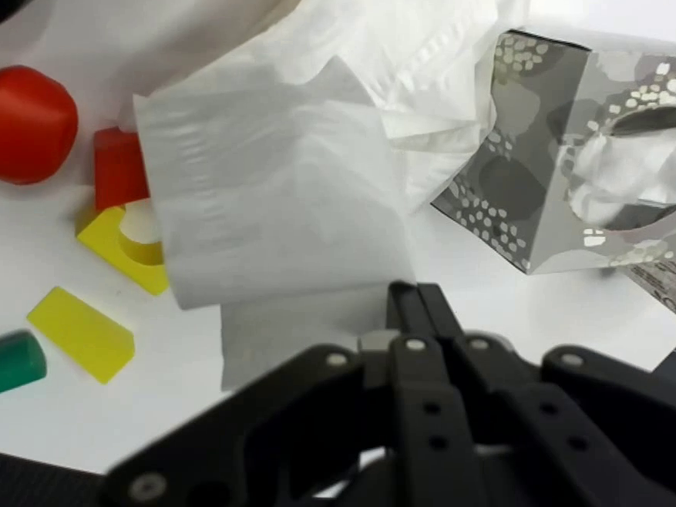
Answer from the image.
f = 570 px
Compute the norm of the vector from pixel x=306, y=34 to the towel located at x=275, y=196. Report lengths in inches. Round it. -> 5 inches
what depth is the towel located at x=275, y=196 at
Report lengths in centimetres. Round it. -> 17 centimetres
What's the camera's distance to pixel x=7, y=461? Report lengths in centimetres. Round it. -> 123 centimetres
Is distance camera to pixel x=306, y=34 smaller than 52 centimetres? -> yes
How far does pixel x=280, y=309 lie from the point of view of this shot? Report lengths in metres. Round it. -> 0.17 metres
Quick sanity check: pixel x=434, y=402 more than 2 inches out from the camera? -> yes
